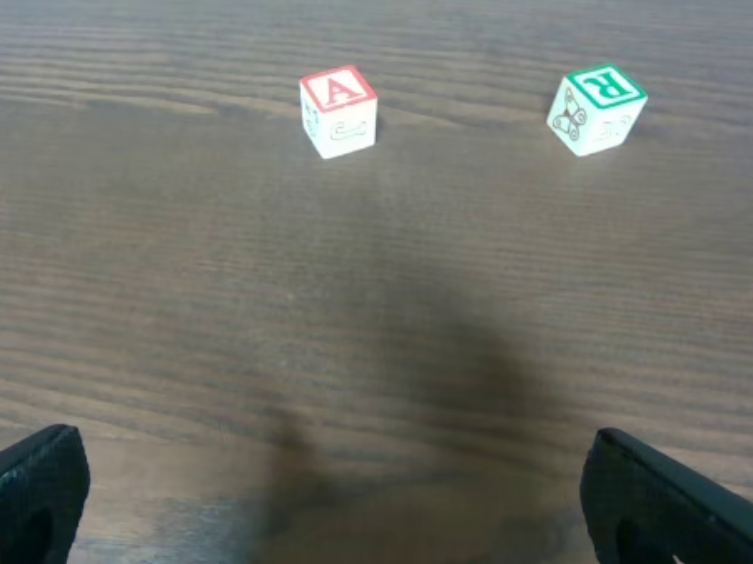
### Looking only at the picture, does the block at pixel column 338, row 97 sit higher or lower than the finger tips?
higher

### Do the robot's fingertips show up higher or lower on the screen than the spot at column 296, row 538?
higher

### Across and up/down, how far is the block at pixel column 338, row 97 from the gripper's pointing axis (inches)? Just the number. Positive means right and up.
(0.2, 1.2)

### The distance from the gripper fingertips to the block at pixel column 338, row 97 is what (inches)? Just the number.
7.8

